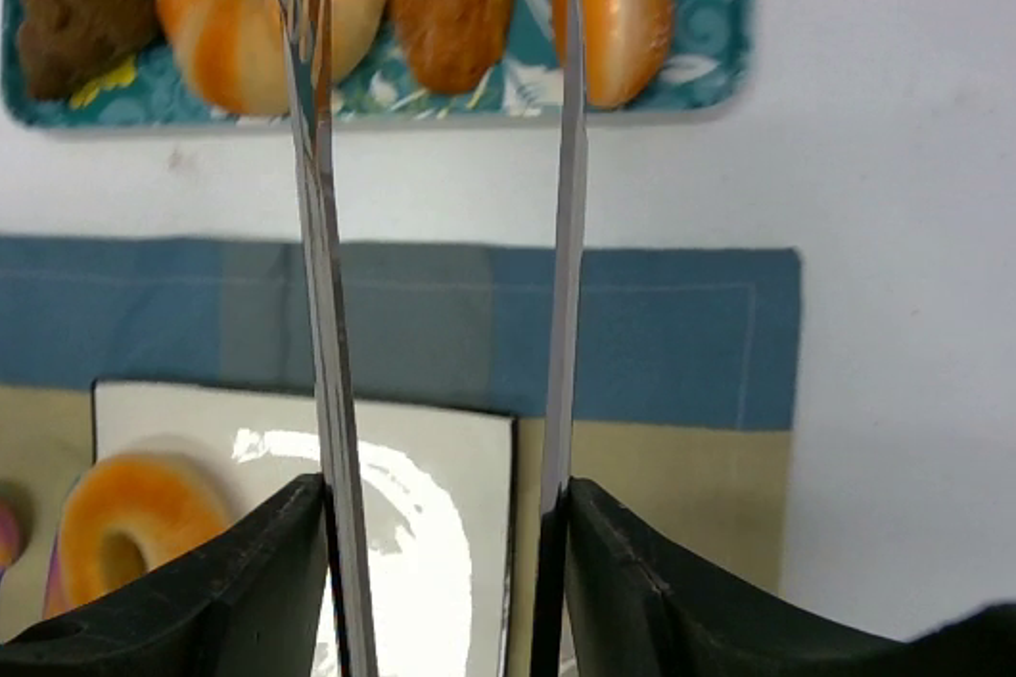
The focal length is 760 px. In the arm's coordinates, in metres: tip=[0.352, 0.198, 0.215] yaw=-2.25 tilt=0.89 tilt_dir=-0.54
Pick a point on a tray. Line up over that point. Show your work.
Tray: pixel (714, 25)
Where the gripper would land: (526, 442)
Gap right in the picture ≈ 0.088 m
Gap up in the picture ≈ 0.189 m
Picture right, in the arm's axes = (cos(yaw), sin(yaw)) = (cos(-2.25), sin(-2.25)) = (-0.628, -0.778)
Picture up, in the arm's axes = (-sin(yaw), cos(yaw)) = (0.778, -0.628)
Move = gap right × picture right + gap up × picture up = 0.088 × (-0.628, -0.778) + 0.189 × (0.778, -0.628) = (0.092, -0.187) m
New position = tip + move = (0.352, 0.198) + (0.092, -0.187) = (0.444, 0.011) m
Distance to move = √(0.092² + (-0.187)²) = 0.208 m
Already lined up (within 0.02 m)? 0.208 ≥ 0.02, so no
